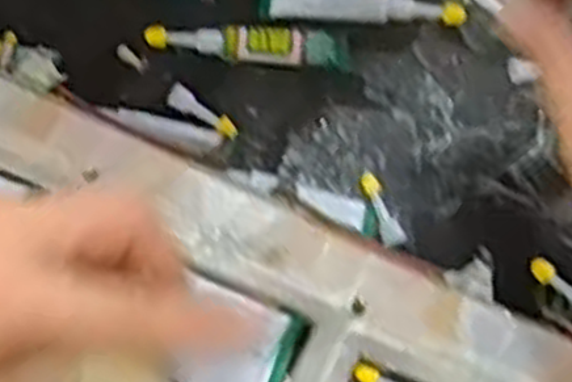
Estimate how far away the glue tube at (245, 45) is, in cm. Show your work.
Edge pixels: (144, 40), (347, 50)
Physical size ~ 8.7 cm
Size in the image = sqrt((347 - 144)**2 + (50 - 40)**2) = 203 px
Focal length ~ 980 px
Distance from the camera = focal length * physical size / size in the image = 980 * 8.7 / 203 = 42.0 cm
